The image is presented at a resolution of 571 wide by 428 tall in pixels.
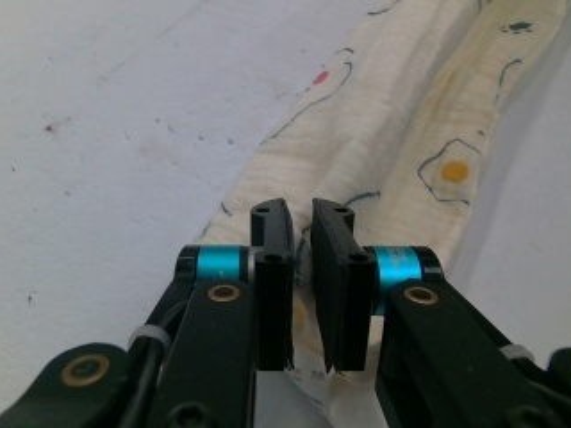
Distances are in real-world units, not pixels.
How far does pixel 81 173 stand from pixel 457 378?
16.5cm

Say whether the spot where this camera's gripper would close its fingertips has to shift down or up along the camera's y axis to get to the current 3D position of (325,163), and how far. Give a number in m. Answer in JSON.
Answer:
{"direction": "up", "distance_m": 0.022}

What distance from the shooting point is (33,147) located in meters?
0.172

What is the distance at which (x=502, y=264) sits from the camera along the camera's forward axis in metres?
0.153

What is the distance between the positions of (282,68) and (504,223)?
0.138 meters

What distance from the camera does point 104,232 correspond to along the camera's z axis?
0.492 feet

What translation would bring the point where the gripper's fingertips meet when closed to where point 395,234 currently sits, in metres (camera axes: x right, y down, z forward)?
(0.036, 0.001, 0.029)

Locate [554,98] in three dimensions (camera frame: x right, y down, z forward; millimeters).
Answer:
(143, -62, 216)

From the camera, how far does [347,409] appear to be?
10.9 centimetres

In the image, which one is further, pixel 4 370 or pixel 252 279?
pixel 4 370

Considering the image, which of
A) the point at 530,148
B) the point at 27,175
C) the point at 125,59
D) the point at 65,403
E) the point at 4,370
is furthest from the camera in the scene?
the point at 125,59

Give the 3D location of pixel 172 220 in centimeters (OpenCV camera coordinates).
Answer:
(-4.7, 0.3, 15.5)

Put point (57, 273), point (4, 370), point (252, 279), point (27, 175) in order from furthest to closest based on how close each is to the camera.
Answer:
point (27, 175)
point (57, 273)
point (4, 370)
point (252, 279)

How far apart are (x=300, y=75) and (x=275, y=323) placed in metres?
0.171

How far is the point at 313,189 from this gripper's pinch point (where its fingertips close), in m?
0.015

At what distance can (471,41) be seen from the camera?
0.211 metres

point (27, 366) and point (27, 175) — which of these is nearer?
point (27, 366)

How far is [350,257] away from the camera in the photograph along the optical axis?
0.256ft

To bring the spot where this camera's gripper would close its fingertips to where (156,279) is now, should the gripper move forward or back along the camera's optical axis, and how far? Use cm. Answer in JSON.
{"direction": "forward", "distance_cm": 2.7}

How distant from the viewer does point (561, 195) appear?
176 millimetres

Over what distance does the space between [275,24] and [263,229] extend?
20.3 cm

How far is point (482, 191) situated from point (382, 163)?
0.071 metres

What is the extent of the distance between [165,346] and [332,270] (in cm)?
3.6

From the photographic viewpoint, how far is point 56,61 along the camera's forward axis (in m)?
0.209

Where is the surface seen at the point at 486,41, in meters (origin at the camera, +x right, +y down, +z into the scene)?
(0.108, -0.093, 0.214)

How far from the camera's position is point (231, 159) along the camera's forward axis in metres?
0.177
